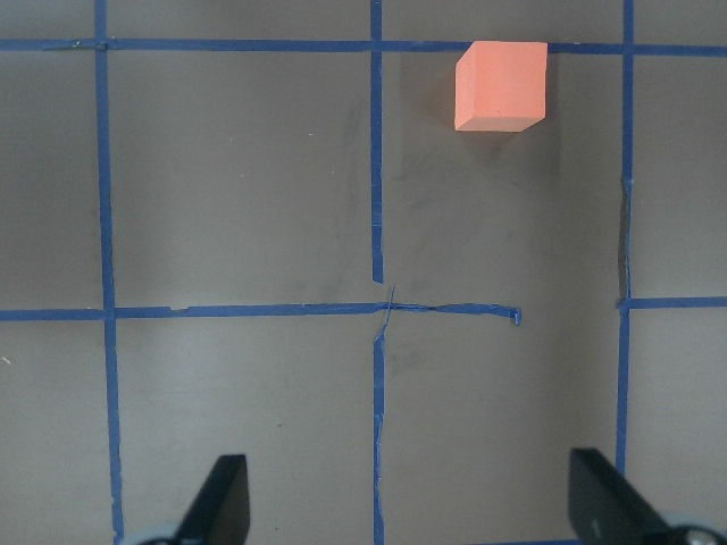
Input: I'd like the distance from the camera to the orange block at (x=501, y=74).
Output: 0.426 m.
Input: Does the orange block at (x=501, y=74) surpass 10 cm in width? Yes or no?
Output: No.
